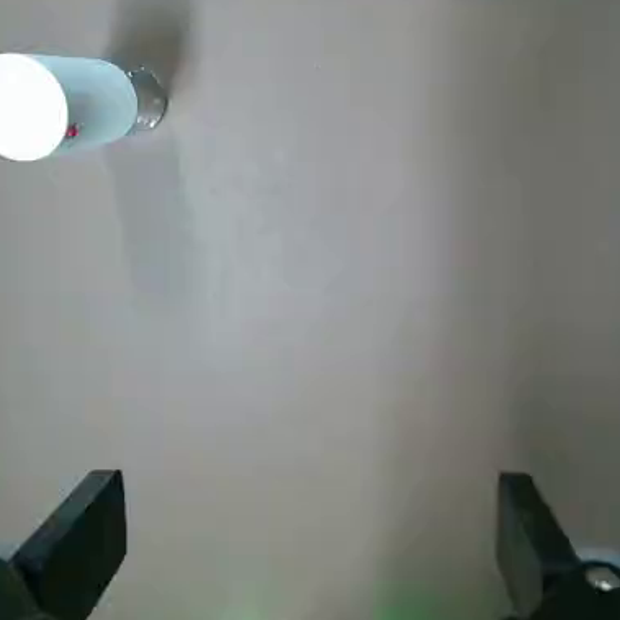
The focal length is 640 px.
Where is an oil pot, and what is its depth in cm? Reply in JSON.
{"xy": [53, 107], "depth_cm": 35.7}
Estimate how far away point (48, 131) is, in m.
0.36
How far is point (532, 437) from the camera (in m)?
0.61
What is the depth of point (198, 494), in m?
0.64
